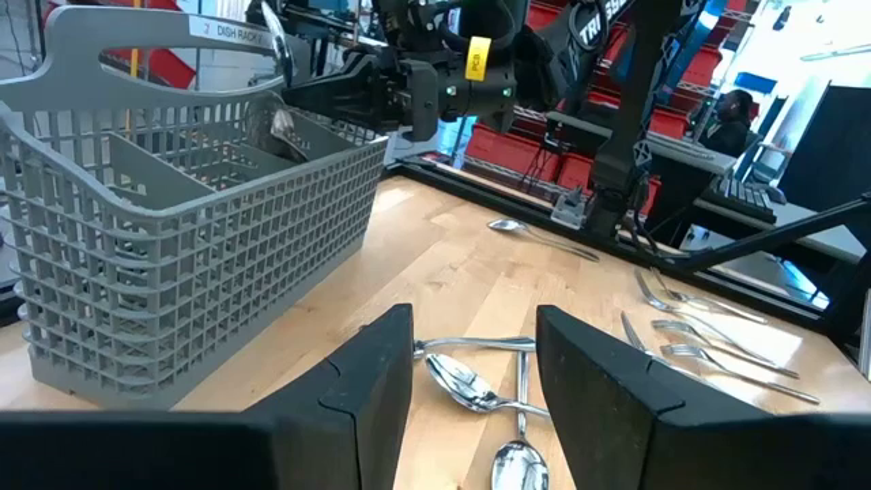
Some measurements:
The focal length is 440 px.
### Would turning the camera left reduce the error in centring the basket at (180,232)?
Yes

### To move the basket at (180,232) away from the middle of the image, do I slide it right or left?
Left

